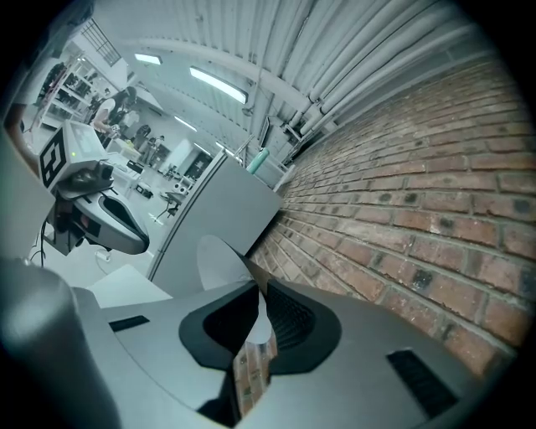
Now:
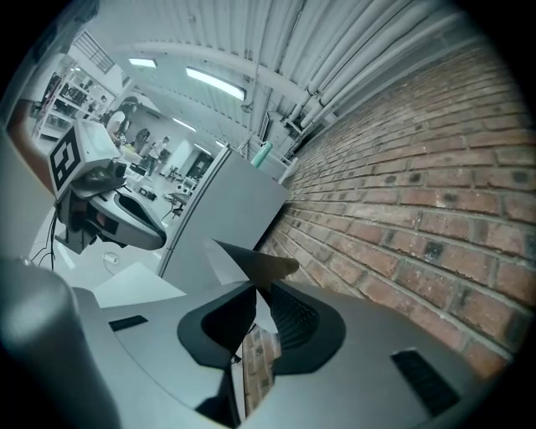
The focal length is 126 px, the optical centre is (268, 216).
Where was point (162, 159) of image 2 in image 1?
[161, 157]
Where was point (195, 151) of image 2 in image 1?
[195, 150]
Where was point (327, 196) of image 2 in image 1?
[320, 208]
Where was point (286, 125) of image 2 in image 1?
[286, 131]
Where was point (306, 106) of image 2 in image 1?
[307, 114]
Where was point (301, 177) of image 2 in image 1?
[297, 185]
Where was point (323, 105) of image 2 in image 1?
[324, 113]
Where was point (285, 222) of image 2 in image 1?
[277, 230]
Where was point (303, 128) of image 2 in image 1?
[302, 135]
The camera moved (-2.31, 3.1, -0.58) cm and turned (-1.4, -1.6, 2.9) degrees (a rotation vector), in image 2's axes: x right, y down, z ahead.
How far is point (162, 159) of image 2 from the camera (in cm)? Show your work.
Same point in image 1: (161, 157)
Lens distortion: too large to triangulate
Estimated depth ≈ 379.4 cm
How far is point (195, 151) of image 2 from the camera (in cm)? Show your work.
Same point in image 1: (195, 150)
Lens distortion: too large to triangulate
Estimated depth ≈ 428.6 cm
